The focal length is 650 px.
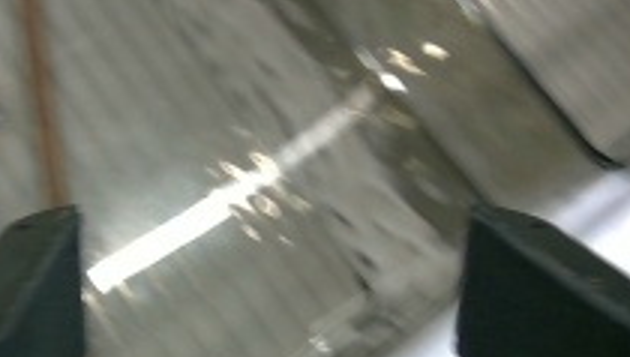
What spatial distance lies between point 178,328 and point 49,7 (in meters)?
0.125

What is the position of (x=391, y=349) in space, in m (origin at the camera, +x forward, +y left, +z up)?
(0.218, -0.024, -0.056)

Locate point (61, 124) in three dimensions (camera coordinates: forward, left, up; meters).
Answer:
(0.212, 0.086, 0.018)

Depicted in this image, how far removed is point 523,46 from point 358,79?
0.244 feet

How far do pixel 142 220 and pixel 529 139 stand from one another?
0.151m

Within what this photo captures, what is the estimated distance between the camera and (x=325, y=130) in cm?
24.0

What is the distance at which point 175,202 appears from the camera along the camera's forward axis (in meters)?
0.214

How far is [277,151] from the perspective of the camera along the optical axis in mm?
231

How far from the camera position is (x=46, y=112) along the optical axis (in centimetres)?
21.1

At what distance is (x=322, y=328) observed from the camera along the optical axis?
8.37 inches

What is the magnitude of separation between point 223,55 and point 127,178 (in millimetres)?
59

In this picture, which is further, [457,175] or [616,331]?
[457,175]

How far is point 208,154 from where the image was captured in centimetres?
22.3

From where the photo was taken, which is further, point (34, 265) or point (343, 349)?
point (343, 349)

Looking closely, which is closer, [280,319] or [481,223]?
[481,223]

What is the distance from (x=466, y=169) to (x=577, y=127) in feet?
0.175

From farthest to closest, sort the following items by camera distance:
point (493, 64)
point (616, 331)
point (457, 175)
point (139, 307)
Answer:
point (493, 64) → point (457, 175) → point (139, 307) → point (616, 331)

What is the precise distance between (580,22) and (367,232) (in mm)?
139

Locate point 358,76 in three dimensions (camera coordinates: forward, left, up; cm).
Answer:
(25.2, -1.5, 3.8)

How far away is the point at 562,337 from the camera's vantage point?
8.2 cm

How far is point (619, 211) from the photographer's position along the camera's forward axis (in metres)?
0.264

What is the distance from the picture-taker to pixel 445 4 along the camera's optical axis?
27.6 centimetres

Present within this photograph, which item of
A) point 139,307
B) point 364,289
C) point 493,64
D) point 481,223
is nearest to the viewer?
point 481,223
